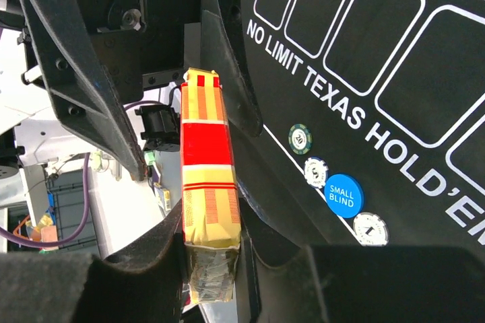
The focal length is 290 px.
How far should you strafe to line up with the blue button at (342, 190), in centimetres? right 14.4
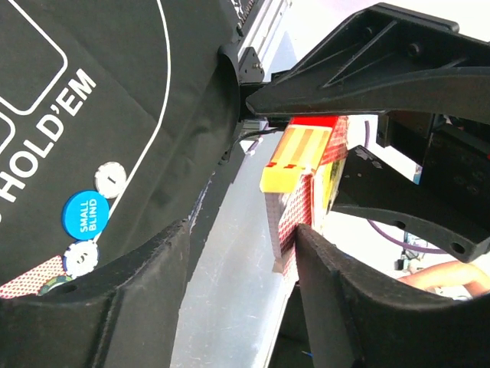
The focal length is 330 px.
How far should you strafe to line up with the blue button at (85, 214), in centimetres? left 15.9
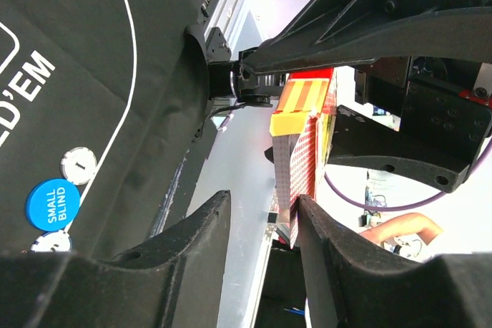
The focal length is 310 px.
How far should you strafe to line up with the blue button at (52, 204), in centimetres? left 20.3
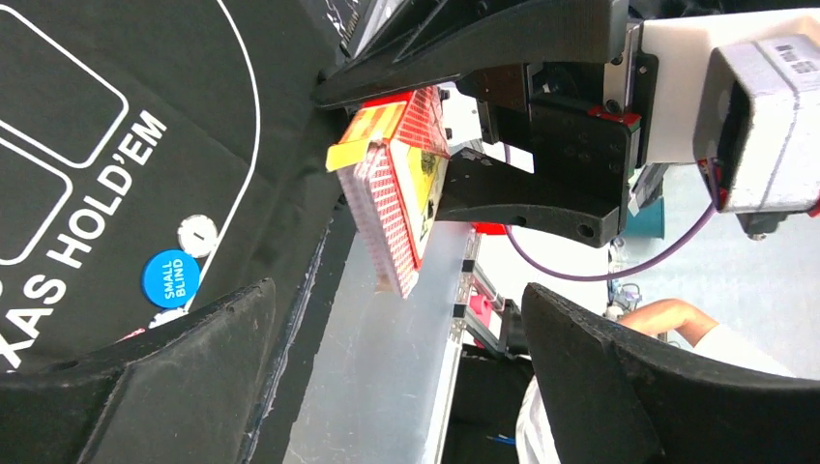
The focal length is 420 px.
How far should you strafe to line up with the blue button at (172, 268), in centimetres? left 19.7
